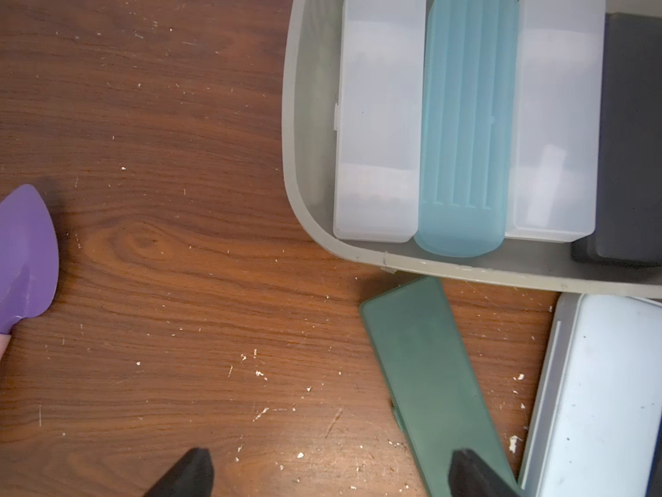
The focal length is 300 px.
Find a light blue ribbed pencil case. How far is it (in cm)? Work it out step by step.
Pixel: (472, 28)
Edge pixels: (422, 125), (510, 129)
Size in the image = sqrt((510 - 422)**2 + (129 - 125)**2) = 88 px
Real size ~ 7.6 cm
Distance = focal length * real size / size in the image = 300 * 7.6 / 88 = 25.9 cm
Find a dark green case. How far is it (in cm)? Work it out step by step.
Pixel: (443, 417)
Edge pixels: (397, 419), (479, 388)
Size in the image = sqrt((479 - 397)**2 + (419 - 388)**2) = 88 px
Real size ~ 7.1 cm
Distance = focal length * real size / size in the image = 300 * 7.1 / 88 = 24.2 cm
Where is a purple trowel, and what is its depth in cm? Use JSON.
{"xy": [14, 265], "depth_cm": 24.8}
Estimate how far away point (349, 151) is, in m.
0.24
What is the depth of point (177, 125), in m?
0.27
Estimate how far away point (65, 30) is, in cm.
26.5
